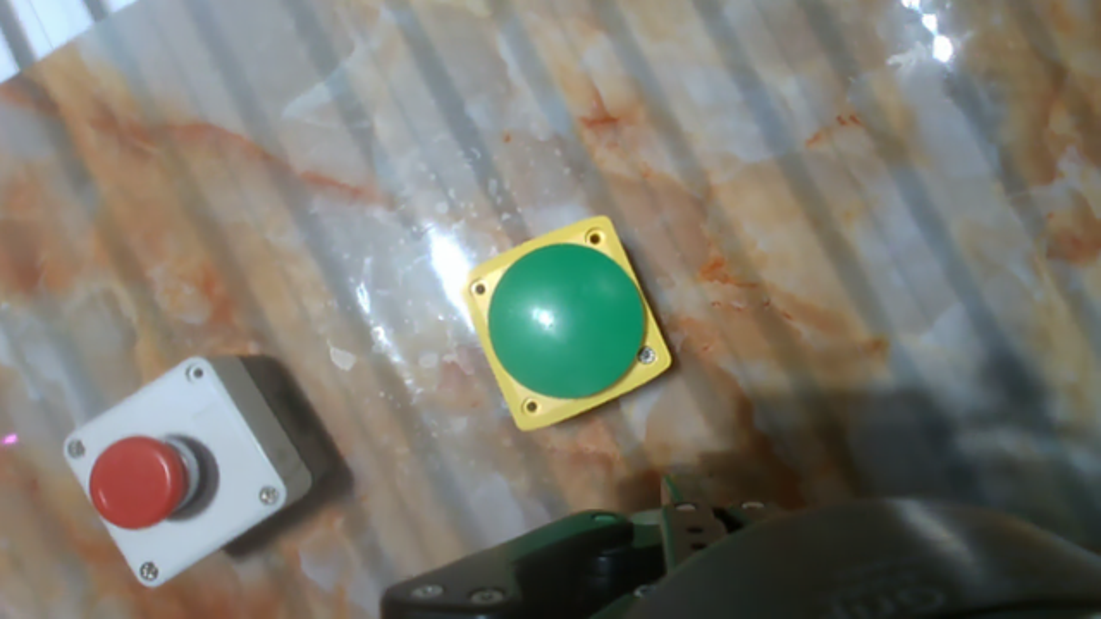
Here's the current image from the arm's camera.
<question>Need depth of the red cap from the camera. Reply in plain English.</question>
<answer>Depth: 29.1 cm.</answer>
<question>Need depth of the yellow box from the camera. Reply in plain English.</question>
<answer>Depth: 32.1 cm.</answer>
<question>What width must the gripper clear to close on the red cap? Reply in plain English.</question>
<answer>About 3.5 cm, judging by the image.</answer>
